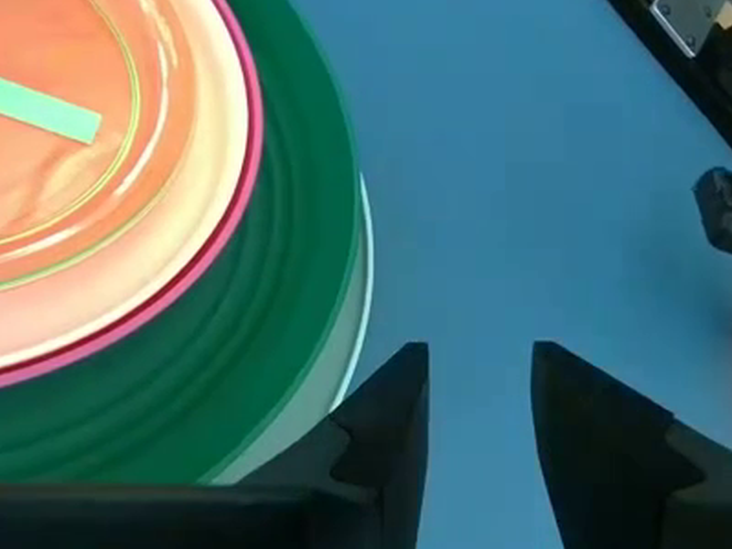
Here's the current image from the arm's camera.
**Question:** Which of the spot at (720, 260) and the spot at (710, 544) is at the greater distance from the camera?
**Answer:** spot at (720, 260)

**Question:** The spot at (570, 46): more than 62 centimetres from the lens or not? (Y/N)
**Answer:** N

**Question:** How far off is the spot at (321, 253) from whoever took this picture? [centimeters] Leave out the unit.
**Answer:** 21.9

